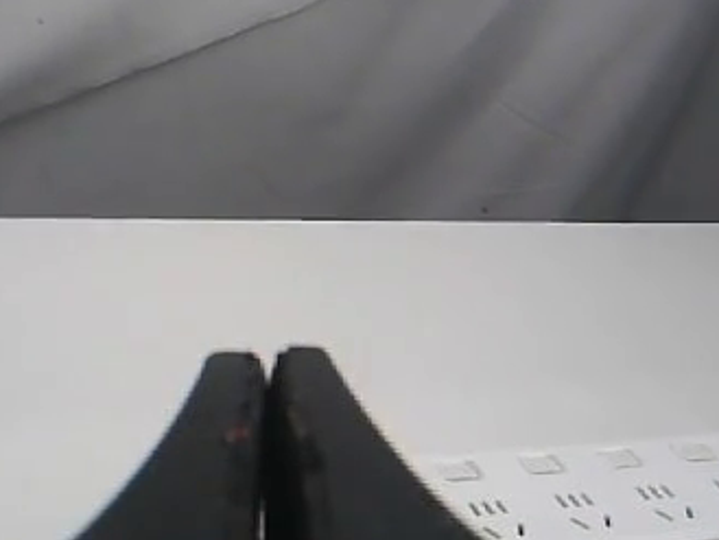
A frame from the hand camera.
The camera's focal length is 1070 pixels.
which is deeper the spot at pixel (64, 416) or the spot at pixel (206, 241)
the spot at pixel (206, 241)

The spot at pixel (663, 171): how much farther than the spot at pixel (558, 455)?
63.1 cm

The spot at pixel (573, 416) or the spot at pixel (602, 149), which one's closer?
the spot at pixel (573, 416)

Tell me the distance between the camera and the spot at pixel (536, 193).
107.9 cm

